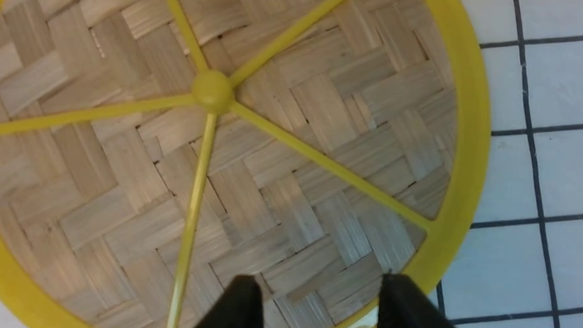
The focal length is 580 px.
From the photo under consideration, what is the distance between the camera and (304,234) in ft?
0.702

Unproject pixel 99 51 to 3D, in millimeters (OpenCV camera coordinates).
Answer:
(-72, -42, 221)

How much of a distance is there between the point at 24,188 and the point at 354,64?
131 millimetres

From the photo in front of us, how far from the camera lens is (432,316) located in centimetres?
9.5

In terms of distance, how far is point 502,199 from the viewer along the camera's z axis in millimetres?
245

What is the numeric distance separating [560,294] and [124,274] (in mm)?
175

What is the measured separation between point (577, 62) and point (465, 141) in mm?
71

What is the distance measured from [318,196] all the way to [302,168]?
0.040 ft

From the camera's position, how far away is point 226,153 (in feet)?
0.693

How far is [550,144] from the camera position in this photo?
0.249 metres

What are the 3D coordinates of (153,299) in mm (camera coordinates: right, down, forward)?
(-50, 49, 213)

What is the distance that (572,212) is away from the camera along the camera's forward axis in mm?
245

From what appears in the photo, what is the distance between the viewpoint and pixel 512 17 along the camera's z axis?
25.6cm

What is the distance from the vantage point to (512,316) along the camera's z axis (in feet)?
0.783

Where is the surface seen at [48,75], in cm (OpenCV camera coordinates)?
(-9.1, -3.3, 22.3)

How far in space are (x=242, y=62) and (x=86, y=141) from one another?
0.209 feet

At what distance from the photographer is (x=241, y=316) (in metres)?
0.095

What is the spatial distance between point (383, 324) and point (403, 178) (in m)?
0.120
